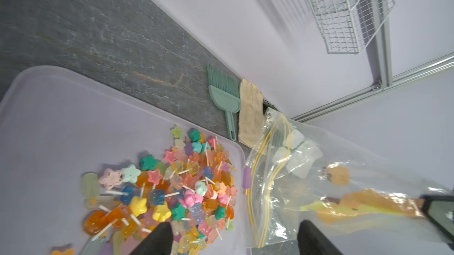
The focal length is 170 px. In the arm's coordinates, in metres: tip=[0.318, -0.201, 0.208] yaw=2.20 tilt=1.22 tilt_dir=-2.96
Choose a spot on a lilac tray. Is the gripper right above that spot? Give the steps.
Lilac tray: at (67, 127)
Spot straight below the gripper: (112, 237)
Error right in the picture ~ -0.080 m
Error up in the picture ~ 0.104 m
Picture right, in the arm's axes = (cos(yaw), sin(yaw)) = (cos(2.20), sin(2.20)) = (-0.589, 0.808)
Picture up, in the arm's axes = (-sin(yaw), cos(yaw)) = (-0.808, -0.589)
Move = error right * picture right + error up * picture up = -0.080 * (-0.589, 0.808) + 0.104 * (-0.808, -0.589) = (-0.037, -0.126) m
Target = tip + move = (0.318, -0.201) + (-0.037, -0.126) = (0.281, -0.327) m
Length of the move = sqrt((-0.037)**2 + (-0.126)**2) = 0.131 m
Lined up (within 0.02 m)? 0.131 >= 0.02, so no
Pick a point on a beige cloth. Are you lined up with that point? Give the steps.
Beige cloth: at (250, 122)
Spot straight below the gripper: (112, 237)
Error right in the picture ~ 0.284 m
Error up in the picture ~ 0.290 m
Picture right, in the arm's axes = (cos(yaw), sin(yaw)) = (cos(2.20), sin(2.20)) = (-0.589, 0.808)
Picture up, in the arm's axes = (-sin(yaw), cos(yaw)) = (-0.808, -0.589)
Move = error right * picture right + error up * picture up = 0.284 * (-0.589, 0.808) + 0.290 * (-0.808, -0.589) = (-0.402, 0.059) m
Target = tip + move = (0.318, -0.201) + (-0.402, 0.059) = (-0.084, -0.142) m
Length of the move = sqrt((-0.402)**2 + 0.059**2) = 0.406 m
Lined up (within 0.02 m)? 0.406 >= 0.02, so no
